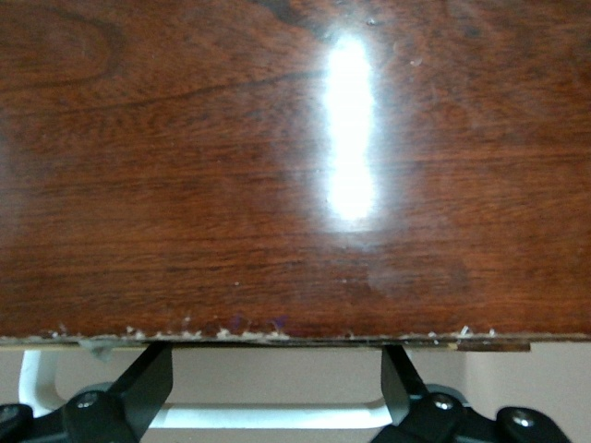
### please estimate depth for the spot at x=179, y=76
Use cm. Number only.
12.9

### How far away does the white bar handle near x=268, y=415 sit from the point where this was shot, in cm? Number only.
15.3

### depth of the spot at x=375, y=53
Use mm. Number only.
130

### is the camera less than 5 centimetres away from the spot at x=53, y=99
No.

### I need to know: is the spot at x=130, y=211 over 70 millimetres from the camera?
Yes.

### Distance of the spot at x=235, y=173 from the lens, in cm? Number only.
11.7

